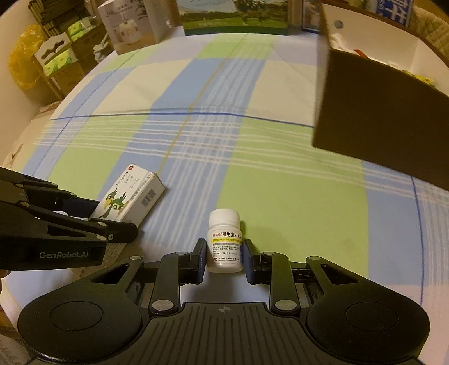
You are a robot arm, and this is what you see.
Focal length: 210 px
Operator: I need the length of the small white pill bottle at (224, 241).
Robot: Approximately 5 cm
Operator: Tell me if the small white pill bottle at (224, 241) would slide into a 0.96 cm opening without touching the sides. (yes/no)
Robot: No
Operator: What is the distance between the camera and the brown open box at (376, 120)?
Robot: Approximately 15 cm
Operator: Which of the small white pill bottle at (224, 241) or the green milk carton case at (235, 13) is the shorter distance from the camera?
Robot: The small white pill bottle
